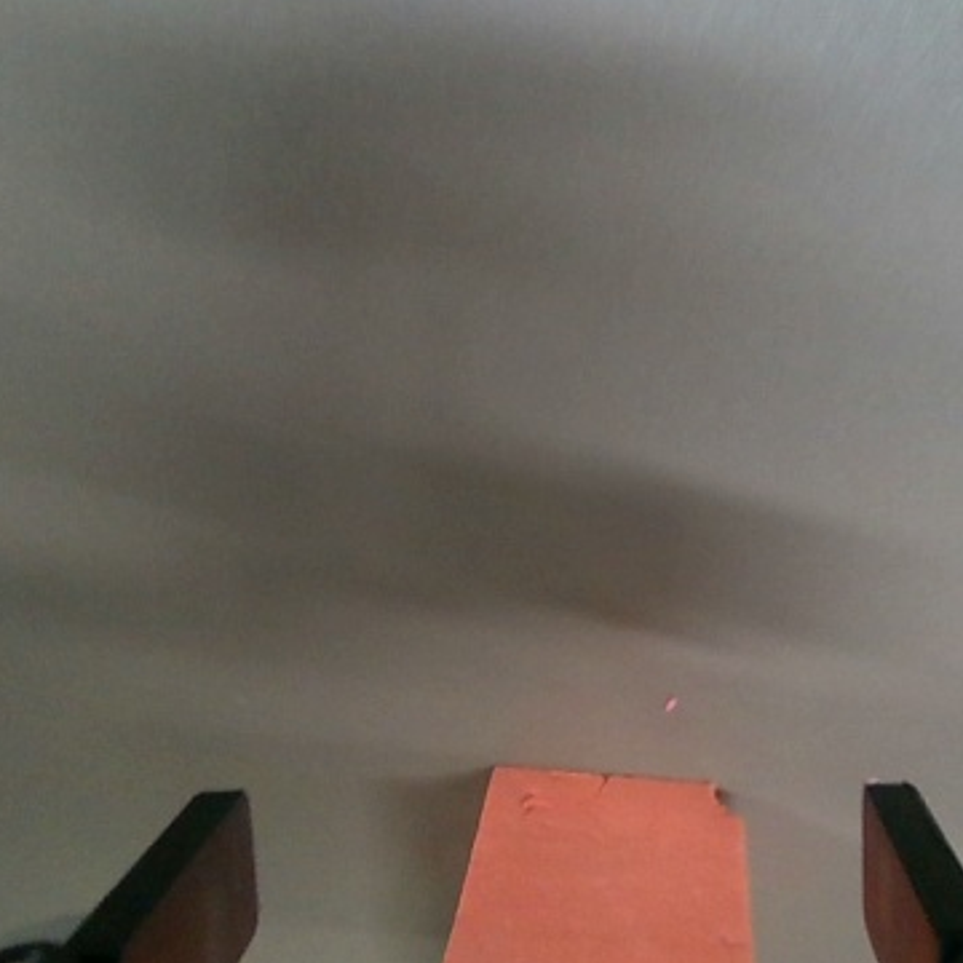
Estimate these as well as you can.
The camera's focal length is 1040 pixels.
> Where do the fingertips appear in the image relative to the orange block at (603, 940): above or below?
above
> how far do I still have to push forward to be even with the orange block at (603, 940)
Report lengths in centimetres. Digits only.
3.1
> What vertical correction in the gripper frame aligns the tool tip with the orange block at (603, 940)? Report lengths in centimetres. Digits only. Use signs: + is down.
4.4
